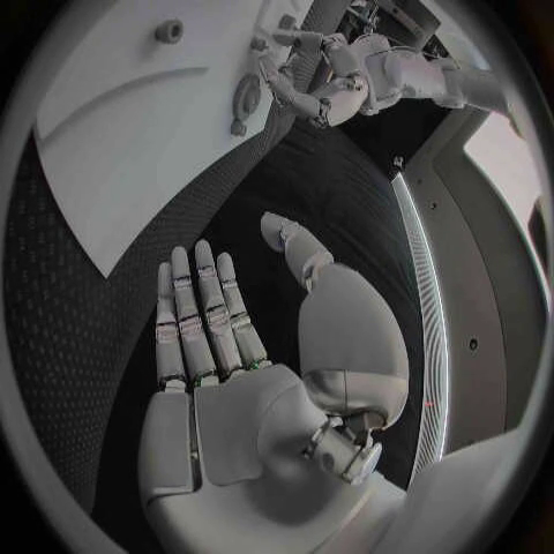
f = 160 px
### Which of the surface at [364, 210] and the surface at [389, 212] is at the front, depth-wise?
That would be the surface at [364, 210].

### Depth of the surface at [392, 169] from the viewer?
The surface at [392, 169] sits about 207 centimeters away.

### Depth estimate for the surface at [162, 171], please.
Maybe 12 centimeters.

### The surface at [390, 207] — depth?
That's 167 centimeters.

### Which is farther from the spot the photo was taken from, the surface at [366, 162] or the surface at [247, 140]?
The surface at [366, 162] is the farther one.

